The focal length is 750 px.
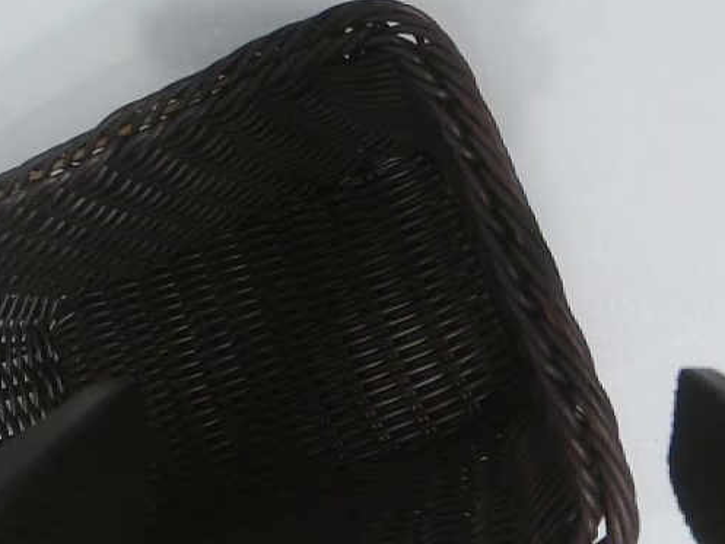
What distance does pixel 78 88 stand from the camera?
354 mm

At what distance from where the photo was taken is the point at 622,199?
293 millimetres

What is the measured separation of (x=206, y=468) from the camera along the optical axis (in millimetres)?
321

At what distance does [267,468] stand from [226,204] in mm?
108

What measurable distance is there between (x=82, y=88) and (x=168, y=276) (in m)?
0.102

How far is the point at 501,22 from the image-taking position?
30.4 cm

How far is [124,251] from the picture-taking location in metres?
0.318

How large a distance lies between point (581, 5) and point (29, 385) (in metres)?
0.277

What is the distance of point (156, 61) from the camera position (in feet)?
1.122

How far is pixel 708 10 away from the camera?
0.285 meters

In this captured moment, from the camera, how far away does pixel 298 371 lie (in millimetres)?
312

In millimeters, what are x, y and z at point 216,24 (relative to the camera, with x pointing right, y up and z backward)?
(-65, 111, -335)

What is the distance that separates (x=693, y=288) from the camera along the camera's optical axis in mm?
286

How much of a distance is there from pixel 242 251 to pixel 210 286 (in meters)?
0.021

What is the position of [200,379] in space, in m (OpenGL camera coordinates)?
(-0.069, -0.046, -0.324)

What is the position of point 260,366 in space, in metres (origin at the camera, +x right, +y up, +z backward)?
(-0.042, -0.039, -0.317)

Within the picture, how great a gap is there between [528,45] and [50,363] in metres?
0.245

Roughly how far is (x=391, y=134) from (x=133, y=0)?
0.150 m
